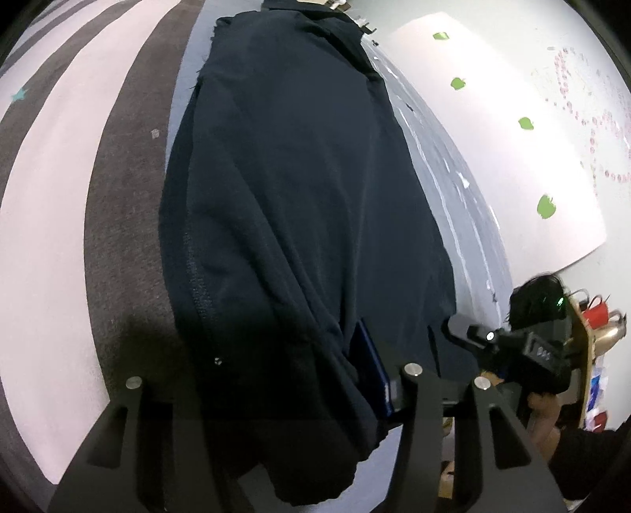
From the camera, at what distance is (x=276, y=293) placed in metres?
0.113

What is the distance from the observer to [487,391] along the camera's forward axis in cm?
6.0

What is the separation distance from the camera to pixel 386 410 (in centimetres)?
6.5

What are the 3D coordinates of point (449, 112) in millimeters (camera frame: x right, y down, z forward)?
(588, -605, 749)

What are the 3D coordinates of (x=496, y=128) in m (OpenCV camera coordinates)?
(0.721, -0.493, 0.619)

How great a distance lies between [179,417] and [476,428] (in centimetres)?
9.1

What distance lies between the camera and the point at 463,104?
69.9cm

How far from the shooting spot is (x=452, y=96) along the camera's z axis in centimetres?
72.9

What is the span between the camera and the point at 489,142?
0.650 metres

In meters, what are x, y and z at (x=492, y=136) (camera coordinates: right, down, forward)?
(0.700, -0.460, 0.636)

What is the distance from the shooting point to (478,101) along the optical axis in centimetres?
64.9

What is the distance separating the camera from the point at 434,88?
78.5 centimetres

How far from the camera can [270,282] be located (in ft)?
0.375
